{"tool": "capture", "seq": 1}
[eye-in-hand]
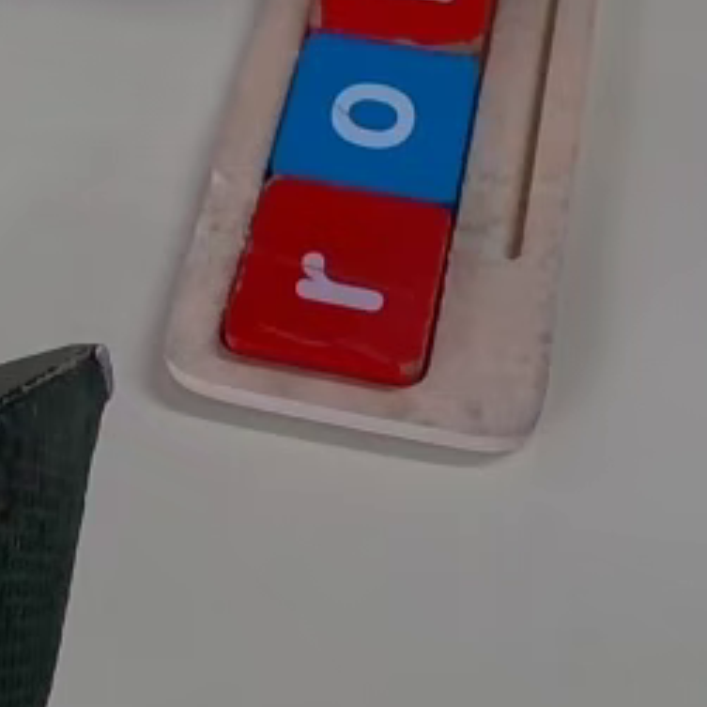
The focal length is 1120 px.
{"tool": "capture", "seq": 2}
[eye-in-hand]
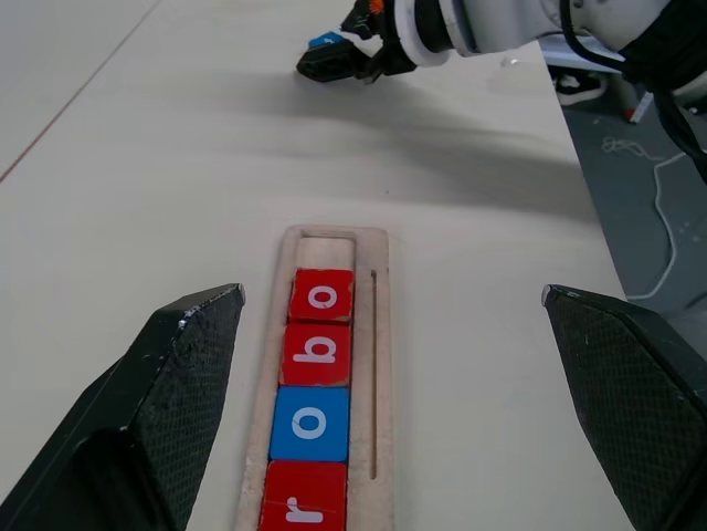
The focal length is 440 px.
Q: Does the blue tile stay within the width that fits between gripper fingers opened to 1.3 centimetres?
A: no
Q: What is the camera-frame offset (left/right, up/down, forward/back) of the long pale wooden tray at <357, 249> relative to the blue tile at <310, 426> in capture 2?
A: 1.9 centimetres right, 7.4 centimetres up and 6.5 centimetres forward
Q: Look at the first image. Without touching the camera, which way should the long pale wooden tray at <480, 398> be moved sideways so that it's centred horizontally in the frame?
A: left
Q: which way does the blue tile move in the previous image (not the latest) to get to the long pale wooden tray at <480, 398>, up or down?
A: down
